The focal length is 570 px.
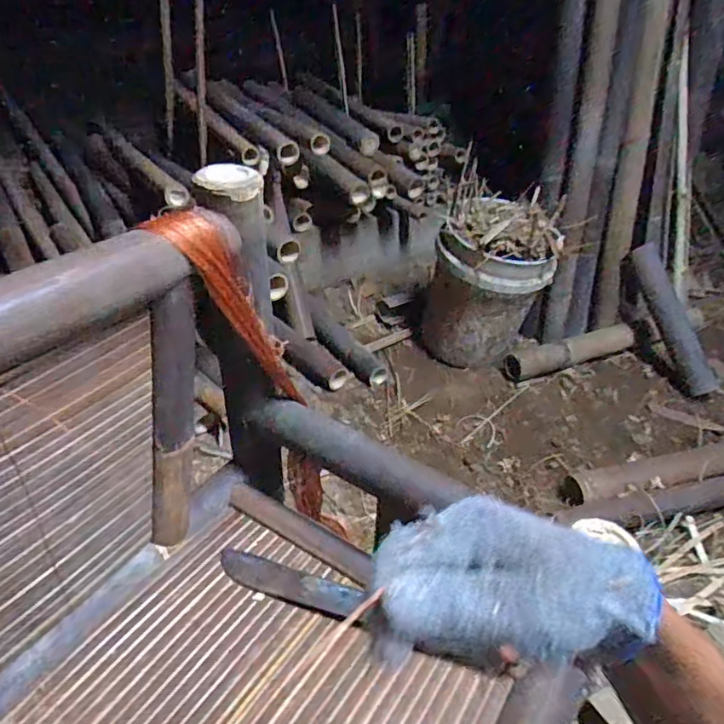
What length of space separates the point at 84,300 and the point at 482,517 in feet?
1.198

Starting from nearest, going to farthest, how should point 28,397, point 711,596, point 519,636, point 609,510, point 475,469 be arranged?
point 519,636
point 28,397
point 711,596
point 609,510
point 475,469

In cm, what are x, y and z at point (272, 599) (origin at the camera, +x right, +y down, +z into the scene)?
(-9.9, 26.5, 63.5)

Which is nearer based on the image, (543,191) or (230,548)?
(230,548)

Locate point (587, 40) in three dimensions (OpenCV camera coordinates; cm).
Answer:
(50.3, -71.8, 127.0)

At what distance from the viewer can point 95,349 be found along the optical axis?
1.653 feet

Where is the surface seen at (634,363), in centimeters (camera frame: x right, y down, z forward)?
(73.1, 0.3, 152.3)

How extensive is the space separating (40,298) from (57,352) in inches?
2.14

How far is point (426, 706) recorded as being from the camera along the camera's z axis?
0.540 metres

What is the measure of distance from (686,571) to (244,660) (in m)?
0.854

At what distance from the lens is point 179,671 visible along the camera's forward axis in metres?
0.573

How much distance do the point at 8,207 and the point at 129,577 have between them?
4.717 feet

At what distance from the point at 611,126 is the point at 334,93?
3.240ft

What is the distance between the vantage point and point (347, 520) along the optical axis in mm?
1113

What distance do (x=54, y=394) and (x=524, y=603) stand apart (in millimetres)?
417

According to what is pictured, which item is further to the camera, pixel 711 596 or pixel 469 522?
pixel 711 596

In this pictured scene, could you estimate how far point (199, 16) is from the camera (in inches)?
58.86

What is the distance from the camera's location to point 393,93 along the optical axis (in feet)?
6.142

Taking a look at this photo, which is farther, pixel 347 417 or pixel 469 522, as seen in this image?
pixel 347 417

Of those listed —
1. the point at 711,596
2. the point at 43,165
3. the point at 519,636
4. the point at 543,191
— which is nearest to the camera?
the point at 519,636

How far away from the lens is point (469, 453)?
128.0 cm

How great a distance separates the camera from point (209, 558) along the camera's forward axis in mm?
679

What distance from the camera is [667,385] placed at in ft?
4.819
